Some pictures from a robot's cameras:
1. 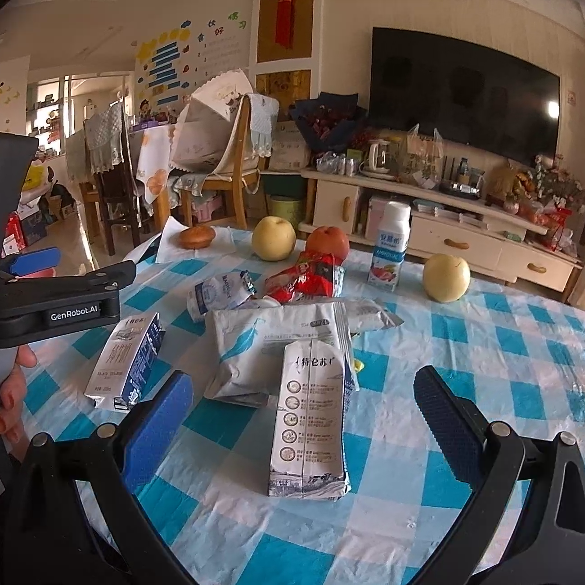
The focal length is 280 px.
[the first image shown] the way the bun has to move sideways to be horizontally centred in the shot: right.
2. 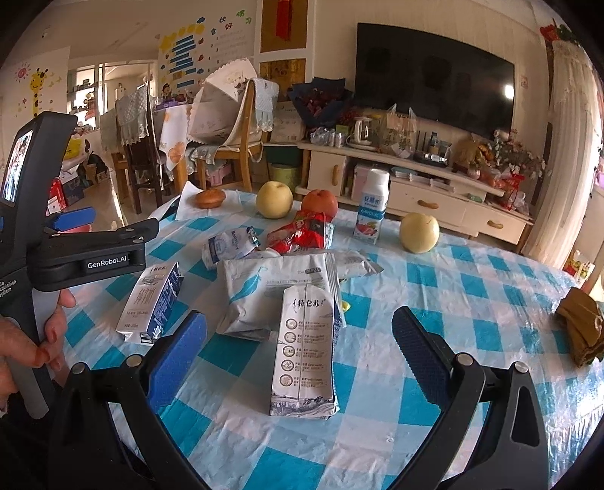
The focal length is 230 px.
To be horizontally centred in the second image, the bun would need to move right.
